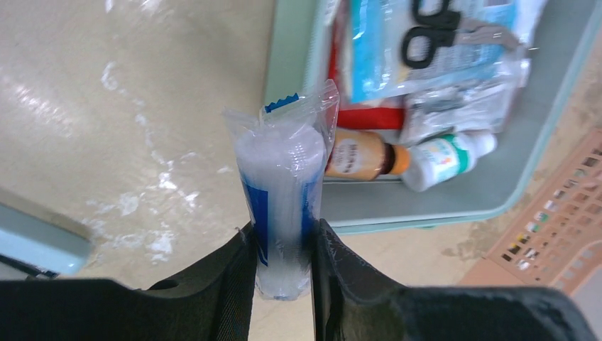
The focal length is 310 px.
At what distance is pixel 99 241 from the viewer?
251mm

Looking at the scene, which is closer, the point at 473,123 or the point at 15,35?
the point at 15,35

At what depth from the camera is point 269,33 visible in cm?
23.7

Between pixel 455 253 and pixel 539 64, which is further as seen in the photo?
pixel 455 253

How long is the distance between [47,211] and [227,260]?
216 millimetres

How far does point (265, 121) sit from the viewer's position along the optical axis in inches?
4.39

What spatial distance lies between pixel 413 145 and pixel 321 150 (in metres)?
0.208

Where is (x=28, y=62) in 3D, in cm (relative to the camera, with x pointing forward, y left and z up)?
(19.1, 17.5, 7.0)

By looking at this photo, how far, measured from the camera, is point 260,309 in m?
0.347

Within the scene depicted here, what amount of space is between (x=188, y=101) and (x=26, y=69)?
0.097 m

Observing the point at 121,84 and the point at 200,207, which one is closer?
the point at 121,84

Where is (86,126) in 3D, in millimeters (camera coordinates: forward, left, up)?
(216, 157, 33)

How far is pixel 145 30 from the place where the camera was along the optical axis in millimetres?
206

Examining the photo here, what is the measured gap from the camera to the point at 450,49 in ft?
0.811

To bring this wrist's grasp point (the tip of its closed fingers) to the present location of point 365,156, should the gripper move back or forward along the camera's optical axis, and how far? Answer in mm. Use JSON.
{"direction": "forward", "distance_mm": 104}

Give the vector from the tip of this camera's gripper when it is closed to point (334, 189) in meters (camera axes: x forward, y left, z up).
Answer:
(0.133, -0.035, 0.010)

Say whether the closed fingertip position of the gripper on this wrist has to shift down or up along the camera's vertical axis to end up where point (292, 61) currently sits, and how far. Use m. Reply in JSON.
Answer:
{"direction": "up", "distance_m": 0.099}

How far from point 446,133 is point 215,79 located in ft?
0.735

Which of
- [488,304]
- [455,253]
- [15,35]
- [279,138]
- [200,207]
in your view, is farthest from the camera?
[455,253]

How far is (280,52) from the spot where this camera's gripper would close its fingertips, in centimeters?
14.1

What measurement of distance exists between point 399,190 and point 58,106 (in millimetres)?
289

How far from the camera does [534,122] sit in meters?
0.289

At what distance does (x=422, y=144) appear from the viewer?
0.297 m

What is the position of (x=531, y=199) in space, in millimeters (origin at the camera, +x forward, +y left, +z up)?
(464, -347, -40)

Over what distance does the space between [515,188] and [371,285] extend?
0.985 feet

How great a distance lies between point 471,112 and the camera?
282mm

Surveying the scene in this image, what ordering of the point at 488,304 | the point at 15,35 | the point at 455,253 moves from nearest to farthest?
1. the point at 488,304
2. the point at 15,35
3. the point at 455,253
